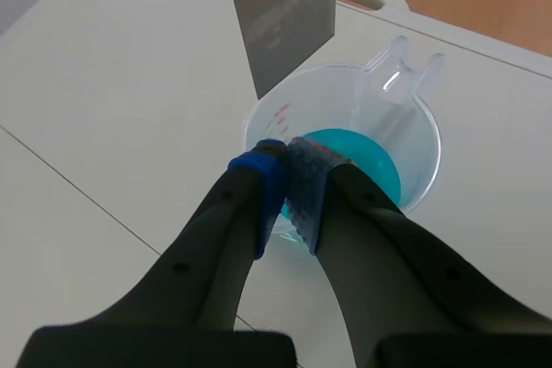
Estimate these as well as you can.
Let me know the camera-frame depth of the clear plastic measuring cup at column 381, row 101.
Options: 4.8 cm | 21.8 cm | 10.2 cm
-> 21.8 cm
